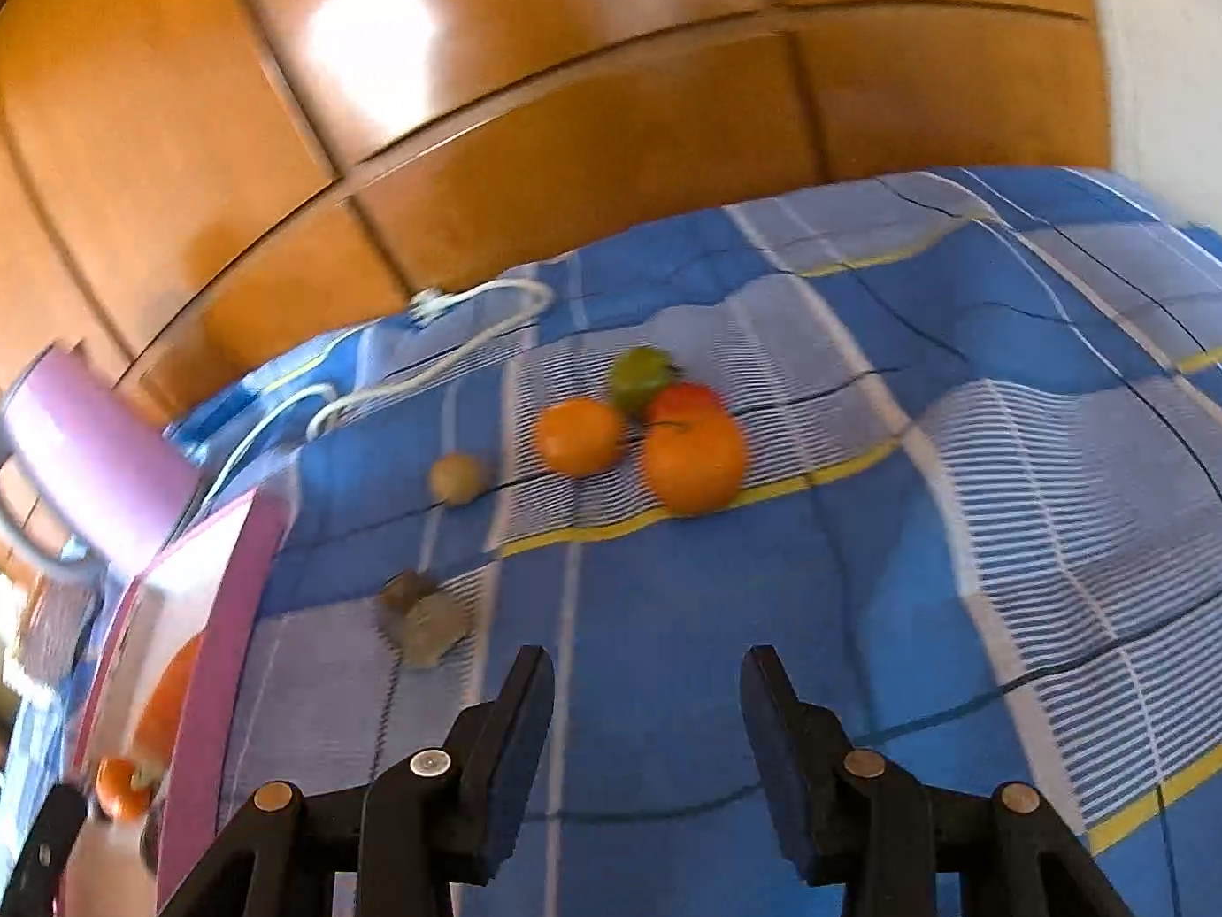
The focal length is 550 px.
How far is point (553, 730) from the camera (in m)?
0.16
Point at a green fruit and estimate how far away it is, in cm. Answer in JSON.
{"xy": [640, 373], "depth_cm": 23.4}
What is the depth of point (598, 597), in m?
0.19
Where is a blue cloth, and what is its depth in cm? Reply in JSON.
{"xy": [1048, 516], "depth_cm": 13.5}
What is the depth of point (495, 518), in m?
0.24
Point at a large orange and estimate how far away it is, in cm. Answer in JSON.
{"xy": [580, 436], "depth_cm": 22.3}
